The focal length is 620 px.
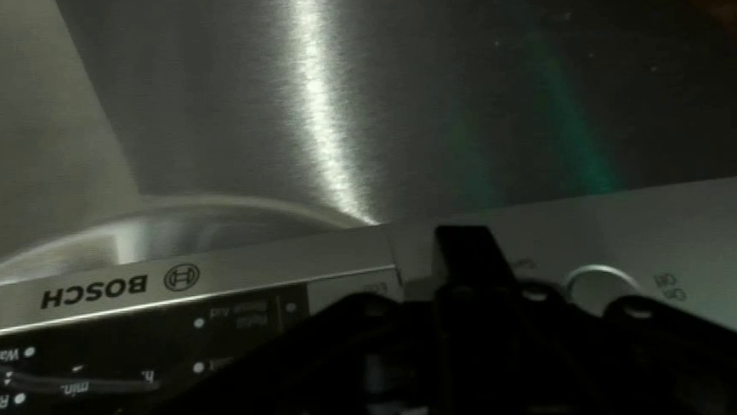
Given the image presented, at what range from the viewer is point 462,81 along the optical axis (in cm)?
31.3

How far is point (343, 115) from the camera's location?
29.7 centimetres

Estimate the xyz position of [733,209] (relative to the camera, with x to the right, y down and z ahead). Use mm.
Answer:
(119, 1, 209)

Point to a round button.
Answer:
[602,290]

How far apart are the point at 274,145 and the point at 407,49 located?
10.4 cm

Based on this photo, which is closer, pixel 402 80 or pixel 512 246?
pixel 512 246

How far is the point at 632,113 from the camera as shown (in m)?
0.281

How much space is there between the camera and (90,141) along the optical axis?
29.9 cm

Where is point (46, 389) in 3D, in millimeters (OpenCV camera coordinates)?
(-93, 53, 177)

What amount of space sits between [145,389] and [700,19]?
33.3 cm

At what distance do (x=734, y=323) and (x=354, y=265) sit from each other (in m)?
0.109

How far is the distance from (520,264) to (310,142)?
125mm

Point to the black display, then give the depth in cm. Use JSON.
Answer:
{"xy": [79, 412], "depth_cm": 17.2}

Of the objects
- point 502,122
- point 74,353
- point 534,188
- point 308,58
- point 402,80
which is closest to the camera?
point 74,353

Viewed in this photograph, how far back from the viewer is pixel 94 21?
41.3 cm

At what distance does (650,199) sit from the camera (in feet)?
0.699

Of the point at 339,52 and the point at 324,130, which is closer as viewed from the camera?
the point at 324,130

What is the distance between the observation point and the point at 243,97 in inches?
12.57

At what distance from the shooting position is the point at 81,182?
274mm
